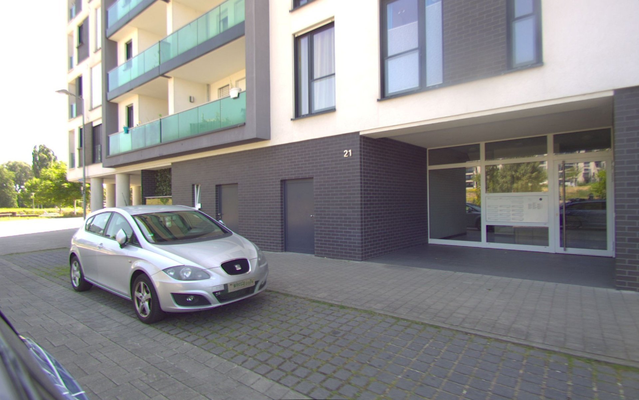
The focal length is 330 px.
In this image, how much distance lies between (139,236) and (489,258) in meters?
8.77

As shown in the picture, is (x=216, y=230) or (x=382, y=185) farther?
(x=382, y=185)

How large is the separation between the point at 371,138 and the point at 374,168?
2.36 ft

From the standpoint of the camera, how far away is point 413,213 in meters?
9.70

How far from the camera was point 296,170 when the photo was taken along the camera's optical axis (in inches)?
352

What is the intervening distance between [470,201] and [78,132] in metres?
21.2

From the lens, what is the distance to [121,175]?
16.2m

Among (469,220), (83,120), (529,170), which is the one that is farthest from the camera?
(83,120)

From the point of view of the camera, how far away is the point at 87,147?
1847 cm

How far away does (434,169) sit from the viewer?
1109cm

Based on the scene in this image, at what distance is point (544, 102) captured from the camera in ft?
18.4

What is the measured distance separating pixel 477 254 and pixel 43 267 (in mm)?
10633

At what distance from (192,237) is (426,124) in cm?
508

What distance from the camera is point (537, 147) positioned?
1180cm

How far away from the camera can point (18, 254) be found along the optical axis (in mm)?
10460

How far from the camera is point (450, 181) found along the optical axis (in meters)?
12.2

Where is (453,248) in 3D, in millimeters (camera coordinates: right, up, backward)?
(4025, -1389, -9617)

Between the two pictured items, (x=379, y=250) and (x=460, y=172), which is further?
(x=460, y=172)

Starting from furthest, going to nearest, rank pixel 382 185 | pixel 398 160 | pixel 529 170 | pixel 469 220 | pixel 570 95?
pixel 469 220
pixel 529 170
pixel 398 160
pixel 382 185
pixel 570 95

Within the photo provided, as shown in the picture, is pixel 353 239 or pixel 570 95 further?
pixel 353 239

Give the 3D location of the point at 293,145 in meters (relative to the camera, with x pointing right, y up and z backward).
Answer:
(-0.58, 1.40, -9.00)

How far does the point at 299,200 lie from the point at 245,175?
7.22ft

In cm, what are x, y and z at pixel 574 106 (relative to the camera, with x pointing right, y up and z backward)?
(451, 156, -577)
